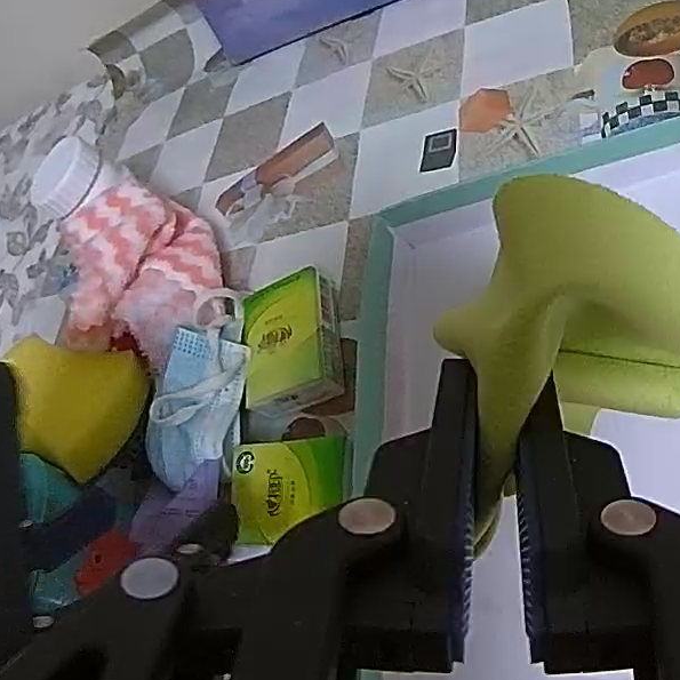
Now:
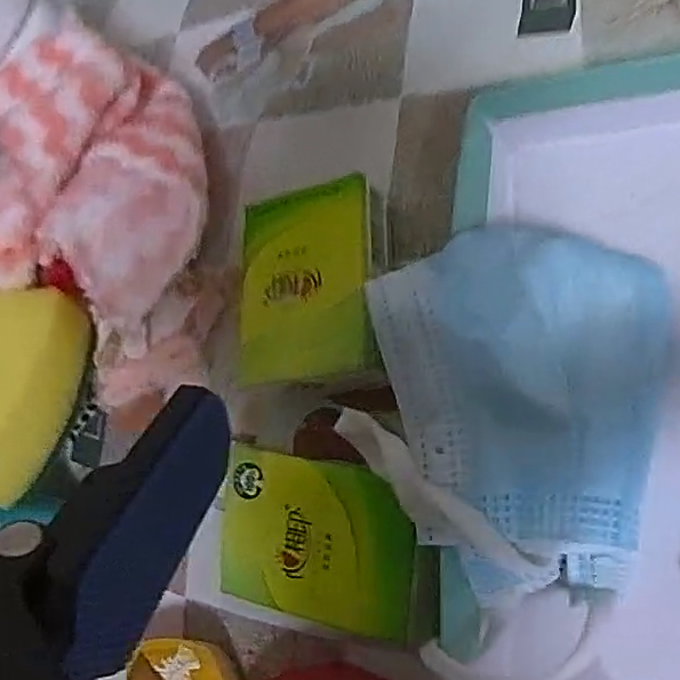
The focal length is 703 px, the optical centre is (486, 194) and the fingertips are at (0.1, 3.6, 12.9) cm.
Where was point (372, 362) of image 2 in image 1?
[321, 378]
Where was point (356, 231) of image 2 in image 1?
[311, 302]
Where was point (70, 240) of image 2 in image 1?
[134, 320]
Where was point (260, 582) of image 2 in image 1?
[253, 526]
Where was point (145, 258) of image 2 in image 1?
[182, 331]
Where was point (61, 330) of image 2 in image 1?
[133, 376]
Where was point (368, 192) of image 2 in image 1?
[319, 279]
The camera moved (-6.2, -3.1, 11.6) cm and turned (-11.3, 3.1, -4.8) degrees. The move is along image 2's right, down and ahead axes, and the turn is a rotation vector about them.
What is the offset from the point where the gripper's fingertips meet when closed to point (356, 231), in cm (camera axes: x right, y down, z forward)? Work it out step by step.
Match in image 1: (311, 302)
Lens distortion: small
Corrected for the turn = (311, 302) rotated by (11.3, -3.1, 4.8) degrees = (269, 147)
Disparity in x = 269 − 356 = -87 px
Pixels from centre = 269 − 486 = -217 px
Depth = (focal length × move right − pixels from centre × move ahead) / disparity = (703 × (-6.2) − (-217) × 11.6) / (-87) = (-4358.6 − (-2517.2)) / (-87) = -1841.4 / (-87) = 21.2 cm
Right of the camera = (x − centre x) × depth / focal length = (356 − 486) × 21.2 / 703 = -3.9 cm
Down from the camera = (y − centre y) × depth / focal length = (231 − 194) × 21.2 / 703 = 1.1 cm
From the fingertips = (right, down, depth) − fingertips = (-3.9, 1.1, 21.2) − (0.1, 3.6, 12.9) = (-4.0, -2.5, 8.3) cm
Between the fingers? no
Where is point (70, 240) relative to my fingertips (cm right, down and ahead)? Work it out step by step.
Match in image 1: (134, 320)
Lens distortion: too large to triangulate
Depth by eye ≈ 20.1 cm
Right of the camera ≈ -13.6 cm
Down from the camera ≈ 1.5 cm
From the fingertips = (right, down, depth) − fingertips = (-13.6, 1.5, 20.1) − (0.1, 3.6, 12.9) = (-13.7, -2.1, 7.2) cm
Between the fingers? no
